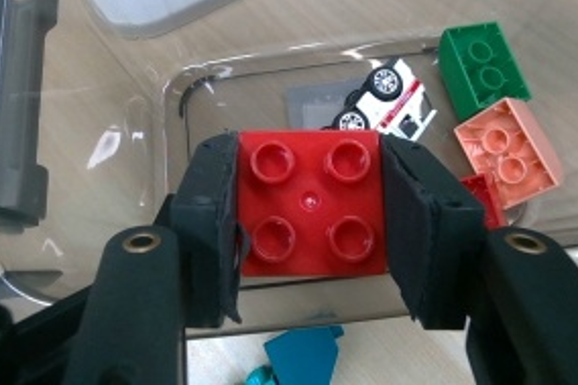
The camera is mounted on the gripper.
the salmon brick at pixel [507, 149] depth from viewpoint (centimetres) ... 21.7
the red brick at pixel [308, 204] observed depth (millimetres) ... 96
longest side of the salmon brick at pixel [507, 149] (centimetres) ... 4.7
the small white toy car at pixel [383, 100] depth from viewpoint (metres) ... 0.208
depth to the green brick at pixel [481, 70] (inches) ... 9.1
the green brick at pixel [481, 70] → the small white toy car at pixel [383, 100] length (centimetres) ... 6.5
